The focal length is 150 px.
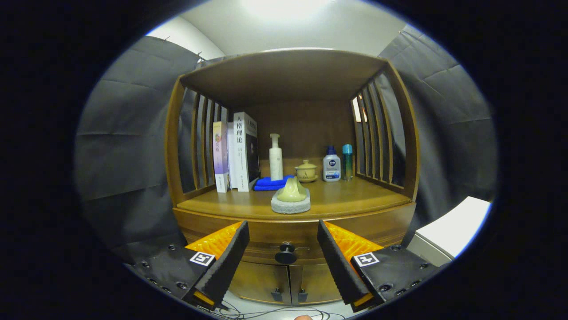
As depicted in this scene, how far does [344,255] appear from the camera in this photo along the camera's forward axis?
0.256 feet

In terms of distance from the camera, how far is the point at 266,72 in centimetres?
30.9

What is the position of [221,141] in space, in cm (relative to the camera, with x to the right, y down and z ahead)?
(-19.0, -8.3, 38.9)

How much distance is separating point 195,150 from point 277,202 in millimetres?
293

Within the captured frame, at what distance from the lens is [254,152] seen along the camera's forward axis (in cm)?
50.5

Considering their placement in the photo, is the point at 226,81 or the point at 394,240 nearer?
the point at 394,240

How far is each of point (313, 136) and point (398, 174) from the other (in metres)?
0.364

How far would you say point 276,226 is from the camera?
0.720 ft

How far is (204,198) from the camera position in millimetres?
329

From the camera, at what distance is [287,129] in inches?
22.62

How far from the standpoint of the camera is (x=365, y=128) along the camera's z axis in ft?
1.441

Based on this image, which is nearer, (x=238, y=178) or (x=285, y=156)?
(x=238, y=178)

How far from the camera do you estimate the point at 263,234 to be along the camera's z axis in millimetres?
222

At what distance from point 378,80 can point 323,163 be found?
0.378 meters

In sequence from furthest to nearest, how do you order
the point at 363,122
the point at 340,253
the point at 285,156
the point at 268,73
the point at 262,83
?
the point at 285,156 > the point at 363,122 > the point at 262,83 > the point at 268,73 > the point at 340,253

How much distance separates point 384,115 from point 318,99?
30.6 centimetres

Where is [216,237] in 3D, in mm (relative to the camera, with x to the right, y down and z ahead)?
(-61, 71, 101)
